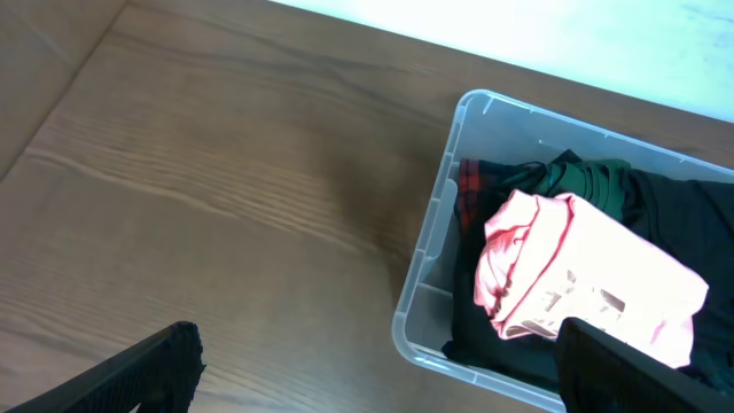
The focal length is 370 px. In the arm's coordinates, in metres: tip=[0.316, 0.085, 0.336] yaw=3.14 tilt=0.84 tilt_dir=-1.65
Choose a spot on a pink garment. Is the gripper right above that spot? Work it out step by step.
Pink garment: pixel (585, 275)
Spot straight below the gripper: (341, 350)
Offset right in the picture ≈ 0.191 m
Offset up in the picture ≈ 0.056 m
Picture right, in the arm's axes = (cos(yaw), sin(yaw)) = (cos(3.14), sin(3.14)) = (-1.000, 0.002)
Picture up, in the arm's axes = (-sin(yaw), cos(yaw)) = (-0.002, -1.000)
Move = offset right × picture right + offset up × picture up = 0.191 × (-1.000, 0.002) + 0.056 × (-0.002, -1.000) = (-0.191, -0.056) m
New position = tip + move = (0.316, 0.085) + (-0.191, -0.056) = (0.125, 0.029) m
Distance to move = √((-0.191)² + (-0.056)²) = 0.199 m
Lined up (within 0.02 m)? 0.199 ≥ 0.02, so no
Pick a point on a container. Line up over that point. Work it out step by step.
Container: pixel (431, 310)
Spot straight below the gripper: (341, 350)
Offset right in the picture ≈ 0.104 m
Offset up in the picture ≈ 0.045 m
Picture right, in the arm's axes = (cos(yaw), sin(yaw)) = (cos(3.14), sin(3.14)) = (-1.000, 0.002)
Picture up, in the arm's axes = (-sin(yaw), cos(yaw)) = (-0.002, -1.000)
Move = offset right × picture right + offset up × picture up = 0.104 × (-1.000, 0.002) + 0.045 × (-0.002, -1.000) = (-0.104, -0.045) m
New position = tip + move = (0.316, 0.085) + (-0.104, -0.045) = (0.212, 0.040) m
Distance to move = √((-0.104)² + (-0.045)²) = 0.113 m
Lined up before moving (within 0.02 m)? 0.113 ≥ 0.02, so no
